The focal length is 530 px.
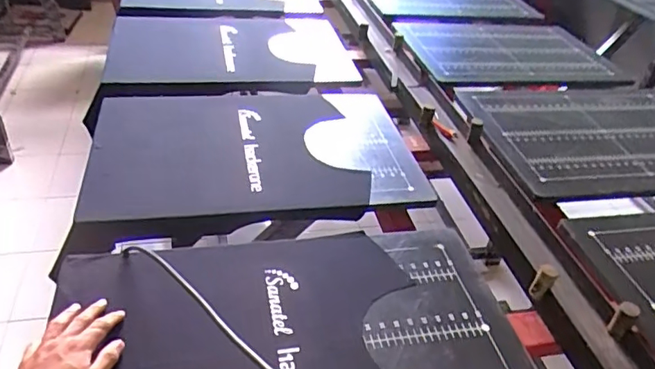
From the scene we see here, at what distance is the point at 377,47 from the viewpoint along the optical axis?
5.046ft

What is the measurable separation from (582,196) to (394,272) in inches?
18.81

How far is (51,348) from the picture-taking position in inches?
23.31

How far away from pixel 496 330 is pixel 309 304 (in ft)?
0.86

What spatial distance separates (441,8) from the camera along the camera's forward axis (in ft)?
6.17

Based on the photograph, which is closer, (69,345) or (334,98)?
(69,345)

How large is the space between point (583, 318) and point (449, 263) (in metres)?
0.20

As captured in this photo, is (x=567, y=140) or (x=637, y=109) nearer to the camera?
(x=567, y=140)

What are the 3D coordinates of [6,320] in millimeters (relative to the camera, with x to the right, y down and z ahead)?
(-1086, 459, 1790)

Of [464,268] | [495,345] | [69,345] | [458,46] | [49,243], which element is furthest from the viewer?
[49,243]

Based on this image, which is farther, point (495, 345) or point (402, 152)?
point (402, 152)

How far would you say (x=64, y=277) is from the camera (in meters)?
0.76

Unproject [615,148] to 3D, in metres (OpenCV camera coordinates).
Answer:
(0.639, -0.079, 1.171)

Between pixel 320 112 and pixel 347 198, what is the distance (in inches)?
10.75

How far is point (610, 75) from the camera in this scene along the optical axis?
1505 millimetres

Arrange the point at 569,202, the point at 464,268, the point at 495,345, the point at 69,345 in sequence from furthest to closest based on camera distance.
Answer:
the point at 569,202 → the point at 464,268 → the point at 495,345 → the point at 69,345

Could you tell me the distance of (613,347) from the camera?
2.355 feet

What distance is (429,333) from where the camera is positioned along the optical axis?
710 mm

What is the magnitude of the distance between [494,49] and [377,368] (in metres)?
1.23

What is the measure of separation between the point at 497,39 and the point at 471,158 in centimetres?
76.3

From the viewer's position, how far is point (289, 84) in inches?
51.18

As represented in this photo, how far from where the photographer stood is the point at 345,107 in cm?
122.6

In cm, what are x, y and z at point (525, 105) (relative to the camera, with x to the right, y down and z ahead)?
(48.4, -19.2, 129.2)
